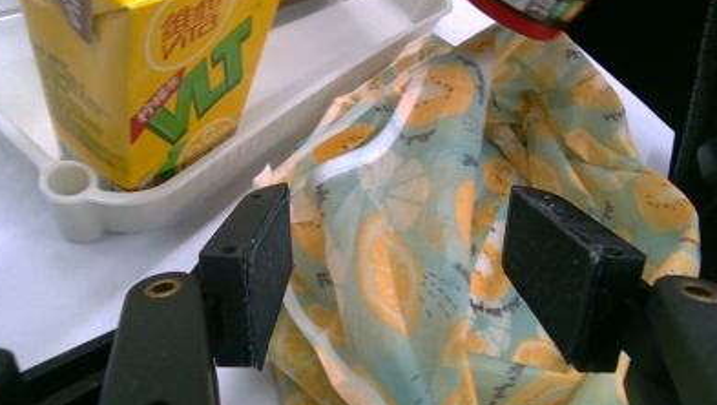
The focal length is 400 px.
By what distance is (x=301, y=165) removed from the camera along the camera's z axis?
0.186 metres

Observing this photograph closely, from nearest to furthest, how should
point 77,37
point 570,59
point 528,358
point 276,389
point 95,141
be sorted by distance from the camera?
point 77,37 < point 95,141 < point 276,389 < point 528,358 < point 570,59

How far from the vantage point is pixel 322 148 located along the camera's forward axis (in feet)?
0.633

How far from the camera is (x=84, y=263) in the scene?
0.516ft

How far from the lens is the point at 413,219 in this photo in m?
0.153

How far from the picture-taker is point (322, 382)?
14.4cm

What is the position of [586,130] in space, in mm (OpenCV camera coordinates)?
(160, -51, 276)

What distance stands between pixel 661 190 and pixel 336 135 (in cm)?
20.4

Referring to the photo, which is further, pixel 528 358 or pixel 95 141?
pixel 528 358

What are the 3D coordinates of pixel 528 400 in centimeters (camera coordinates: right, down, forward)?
(7.1, 8.3, 16.3)

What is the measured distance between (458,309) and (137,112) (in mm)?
121

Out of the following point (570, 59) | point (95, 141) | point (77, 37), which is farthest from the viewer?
point (570, 59)

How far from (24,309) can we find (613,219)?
0.319 meters

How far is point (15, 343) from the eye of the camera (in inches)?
5.38

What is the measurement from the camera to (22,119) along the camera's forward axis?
0.562 feet

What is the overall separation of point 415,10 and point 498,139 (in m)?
0.138

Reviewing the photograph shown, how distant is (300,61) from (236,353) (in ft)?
0.753

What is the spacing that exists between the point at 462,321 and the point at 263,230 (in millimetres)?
81

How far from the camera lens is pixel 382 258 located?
0.439 ft

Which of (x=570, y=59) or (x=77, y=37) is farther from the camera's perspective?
(x=570, y=59)

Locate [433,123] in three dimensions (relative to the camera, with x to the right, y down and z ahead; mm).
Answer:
(34, -36, 180)

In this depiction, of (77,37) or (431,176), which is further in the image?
(431,176)

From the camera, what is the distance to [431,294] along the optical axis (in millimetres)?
136
